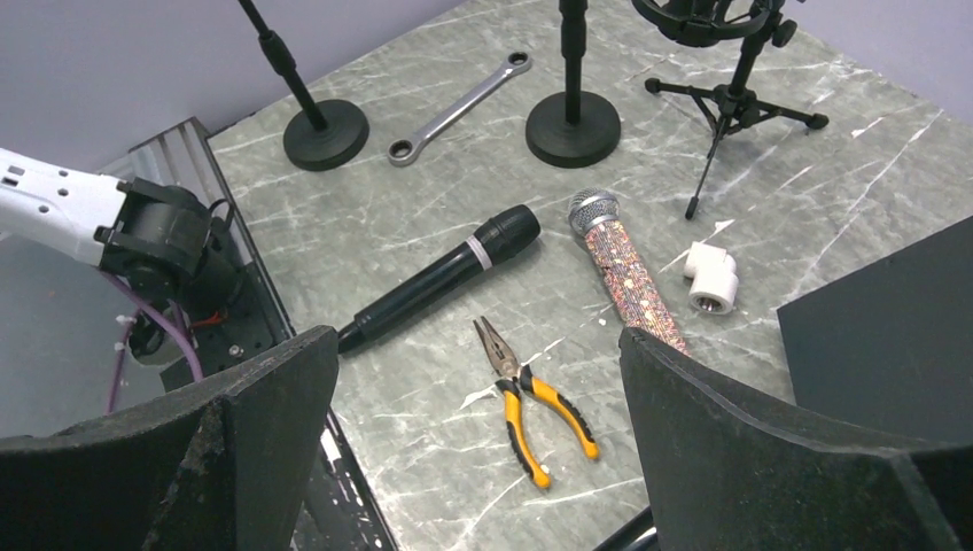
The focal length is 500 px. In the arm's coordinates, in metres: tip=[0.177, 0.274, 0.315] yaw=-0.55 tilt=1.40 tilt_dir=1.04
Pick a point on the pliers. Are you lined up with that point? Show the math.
Pliers: pixel (506, 362)
Spot straight below the gripper: (540, 476)
Gap right in the image ≈ -0.026 m
Gap up in the image ≈ 0.099 m
Image right, in the arm's axes = (cos(yaw), sin(yaw)) = (cos(-0.55), sin(-0.55)) = (0.853, -0.523)
Image up, in the arm's axes = (-sin(yaw), cos(yaw)) = (0.523, 0.853)
Move = gap right × image right + gap up × image up = -0.026 × (0.853, -0.523) + 0.099 × (0.523, 0.853) = (0.030, 0.098) m
Goal = tip + move = (0.177, 0.274) + (0.030, 0.098) = (0.207, 0.372) m
Length of the move = √(0.030² + 0.098²) = 0.102 m
Lined up (within 0.02 m)? 0.102 ≥ 0.02, so no
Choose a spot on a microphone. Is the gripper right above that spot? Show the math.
Microphone: pixel (441, 280)
Spot straight below the gripper: (540, 476)
Gap right in the image ≈ -0.087 m
Gap up in the image ≈ 0.178 m
Image right, in the arm's axes = (cos(yaw), sin(yaw)) = (cos(-0.55), sin(-0.55)) = (0.853, -0.523)
Image up, in the arm's axes = (-sin(yaw), cos(yaw)) = (0.523, 0.853)
Move = gap right × image right + gap up × image up = -0.087 × (0.853, -0.523) + 0.178 × (0.523, 0.853) = (0.019, 0.197) m
Goal = tip + move = (0.177, 0.274) + (0.019, 0.197) = (0.196, 0.471) m
Length of the move = √(0.019² + 0.197²) = 0.198 m
Lined up (within 0.02 m)? 0.198 ≥ 0.02, so no
